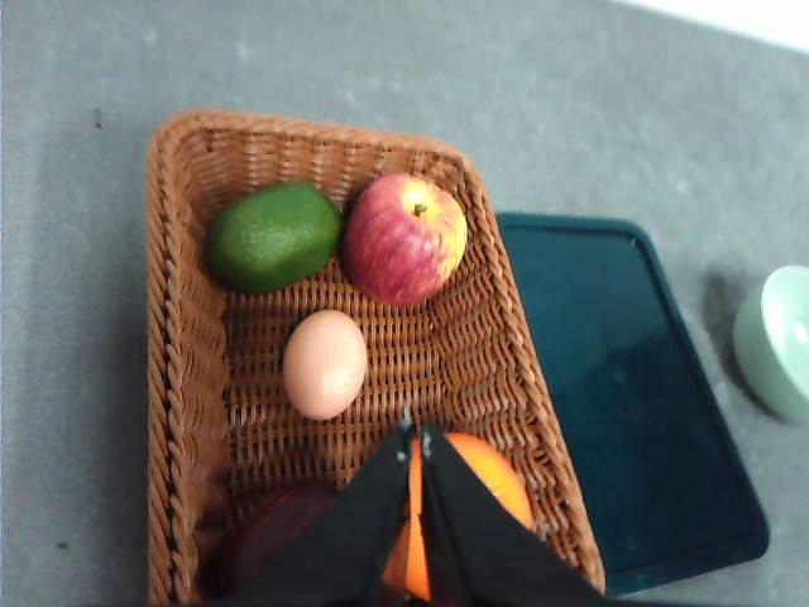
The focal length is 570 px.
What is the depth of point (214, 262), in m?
0.30
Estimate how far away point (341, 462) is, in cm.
31.5
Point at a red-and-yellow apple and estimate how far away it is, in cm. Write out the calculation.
Position in the image: (405, 238)
Edge pixels: (366, 294), (438, 186)
Size in pixels = sqrt((438 - 366)**2 + (294 - 186)**2) = 130 px
True size ~ 7.8 cm
Depth = focal length * true size / size in pixels = 570 * 7.8 / 130 = 34.2 cm
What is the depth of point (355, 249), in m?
0.33
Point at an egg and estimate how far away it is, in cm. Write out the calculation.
Position in the image: (325, 363)
Edge pixels: (324, 310), (324, 420)
Size in pixels = 420 - 310 = 110 px
True size ~ 5.9 cm
Depth = focal length * true size / size in pixels = 570 * 5.9 / 110 = 30.6 cm
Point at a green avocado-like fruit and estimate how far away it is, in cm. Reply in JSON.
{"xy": [274, 233], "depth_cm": 30.1}
